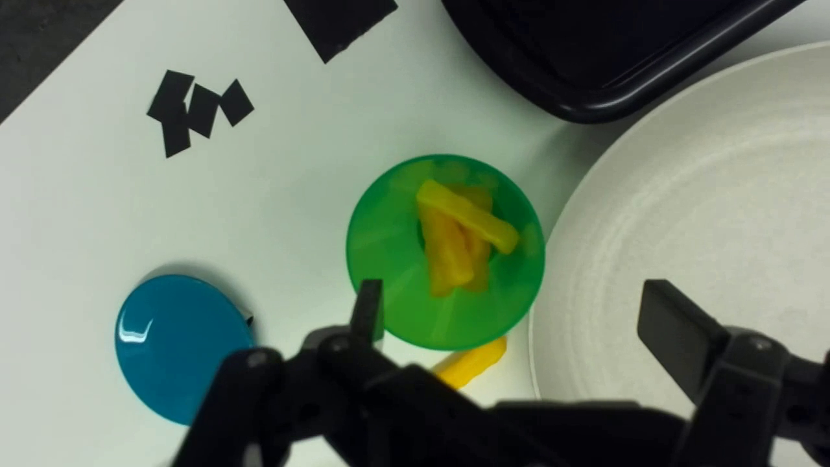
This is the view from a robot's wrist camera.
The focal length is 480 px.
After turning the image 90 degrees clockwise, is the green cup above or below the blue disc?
Below
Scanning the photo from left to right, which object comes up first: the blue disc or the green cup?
The blue disc
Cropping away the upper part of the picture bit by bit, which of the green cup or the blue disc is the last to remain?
The blue disc
